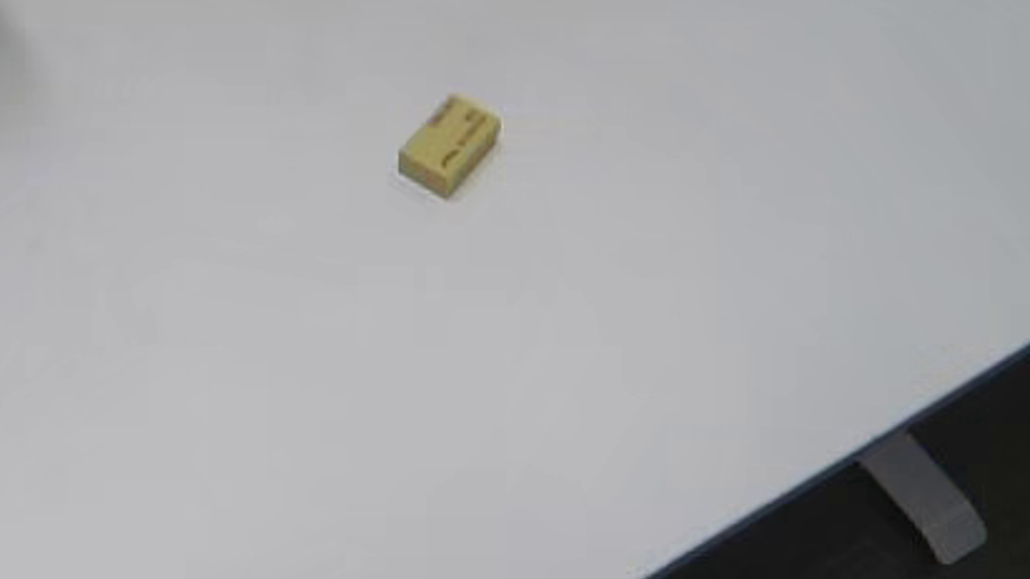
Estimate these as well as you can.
What is the longest measurement of the yellow eraser at (459, 136)?
Options: 1.7 centimeters | 0.8 centimeters | 3.4 centimeters | 6.8 centimeters
Answer: 3.4 centimeters
From this photo, how wide is the yellow eraser at (459, 136)?
Options: 4.4 centimeters | 2.1 centimeters | 1.0 centimeters | 9.1 centimeters
Answer: 2.1 centimeters
How much distance separates the camera from the yellow eraser at (459, 136)?
Options: 40.7 centimeters | 26.5 centimeters
Answer: 40.7 centimeters
